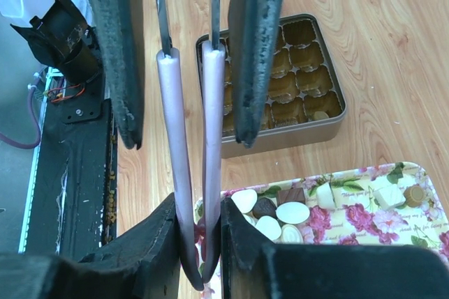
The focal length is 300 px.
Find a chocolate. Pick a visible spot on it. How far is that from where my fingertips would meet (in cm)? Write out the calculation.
Where the fingertips would meet: at (201, 202), depth: about 14.9 cm
Chocolate: at (291, 195), depth: about 38.1 cm
Forward = object depth - fingertip depth = 38.1 - 14.9 = 23.2 cm
Right of the fingertips: about 10.5 cm
Down from the fingertips: about 2.0 cm
Distance = sqrt(forward^2 + right^2 + down^2) = sqrt(23.2^2 + 10.5^2 + 2.0^2) = 25.5 cm
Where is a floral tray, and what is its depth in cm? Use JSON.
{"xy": [357, 224], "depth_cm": 36.7}
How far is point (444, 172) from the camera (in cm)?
37.6
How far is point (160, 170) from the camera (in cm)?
44.6
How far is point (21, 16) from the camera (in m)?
0.37
